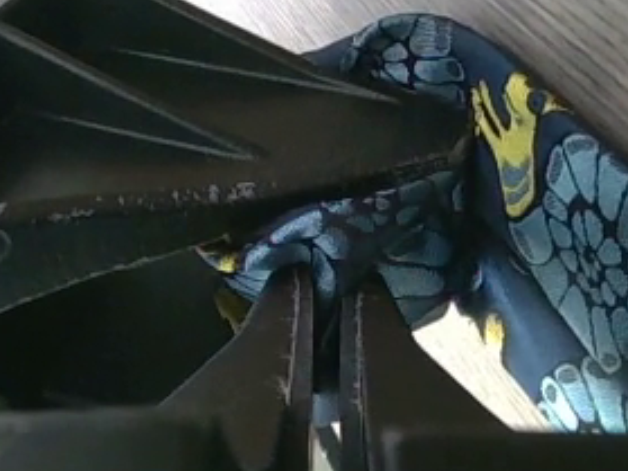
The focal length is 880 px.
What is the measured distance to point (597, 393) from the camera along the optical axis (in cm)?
13.3

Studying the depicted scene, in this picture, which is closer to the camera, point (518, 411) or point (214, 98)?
point (214, 98)

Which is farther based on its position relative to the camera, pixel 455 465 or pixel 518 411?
pixel 518 411

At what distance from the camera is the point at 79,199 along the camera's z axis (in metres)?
0.124

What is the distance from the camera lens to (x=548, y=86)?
0.128 metres

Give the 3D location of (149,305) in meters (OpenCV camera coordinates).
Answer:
(-0.031, 0.013, 0.170)

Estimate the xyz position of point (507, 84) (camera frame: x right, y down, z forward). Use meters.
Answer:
(0.029, -0.023, 0.131)

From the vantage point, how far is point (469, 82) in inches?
5.63

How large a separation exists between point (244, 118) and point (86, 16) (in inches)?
1.55

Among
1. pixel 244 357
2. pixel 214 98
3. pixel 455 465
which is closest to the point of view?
pixel 455 465

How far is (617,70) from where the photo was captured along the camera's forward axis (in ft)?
0.369

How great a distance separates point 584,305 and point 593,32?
41 millimetres

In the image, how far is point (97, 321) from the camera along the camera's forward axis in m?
0.168

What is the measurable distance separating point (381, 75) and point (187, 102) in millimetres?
35

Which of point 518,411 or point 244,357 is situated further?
point 518,411

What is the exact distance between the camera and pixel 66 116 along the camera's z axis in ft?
0.478

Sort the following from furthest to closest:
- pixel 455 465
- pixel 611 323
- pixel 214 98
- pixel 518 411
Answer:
pixel 518 411 → pixel 214 98 → pixel 611 323 → pixel 455 465

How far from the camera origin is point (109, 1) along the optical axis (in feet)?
0.519

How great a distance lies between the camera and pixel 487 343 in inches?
6.58

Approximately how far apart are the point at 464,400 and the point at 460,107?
7.0 cm

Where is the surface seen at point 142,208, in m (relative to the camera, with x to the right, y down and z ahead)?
(-0.024, -0.004, 0.127)

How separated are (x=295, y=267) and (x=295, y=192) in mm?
13

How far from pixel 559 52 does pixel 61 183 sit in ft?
0.249
